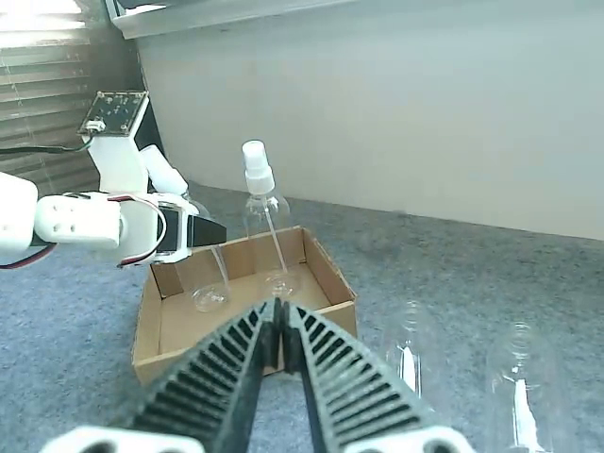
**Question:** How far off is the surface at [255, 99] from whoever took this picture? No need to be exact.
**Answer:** 0.56 m

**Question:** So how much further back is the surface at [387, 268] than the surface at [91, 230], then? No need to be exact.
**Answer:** 0.16 m

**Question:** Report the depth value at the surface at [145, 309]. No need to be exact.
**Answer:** 0.35 m

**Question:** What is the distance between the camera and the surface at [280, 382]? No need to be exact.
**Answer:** 0.29 m

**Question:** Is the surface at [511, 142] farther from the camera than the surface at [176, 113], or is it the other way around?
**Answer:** the surface at [176, 113]

